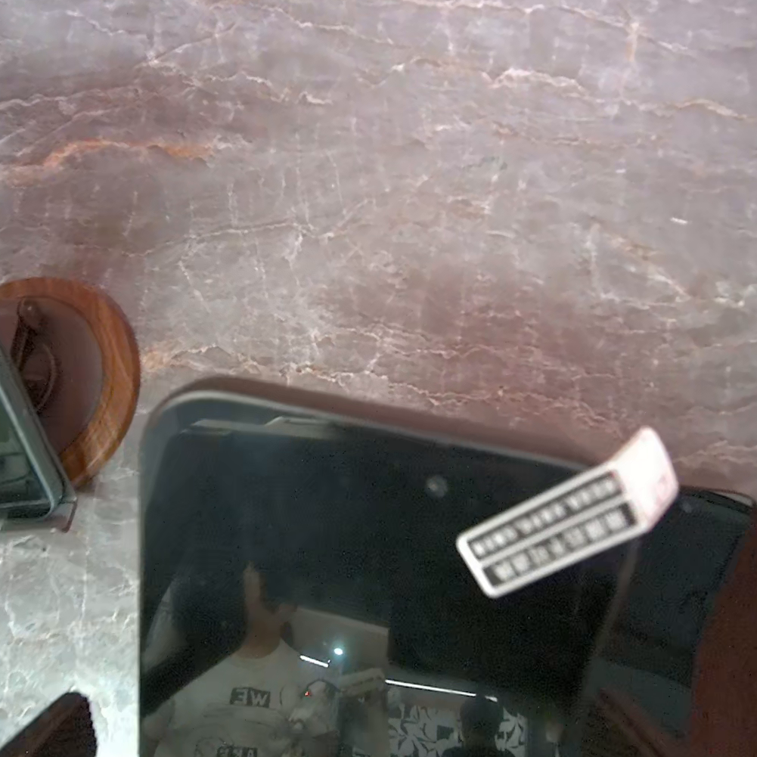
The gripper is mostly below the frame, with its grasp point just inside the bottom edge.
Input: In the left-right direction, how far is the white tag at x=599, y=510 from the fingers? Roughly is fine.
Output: 4 cm right
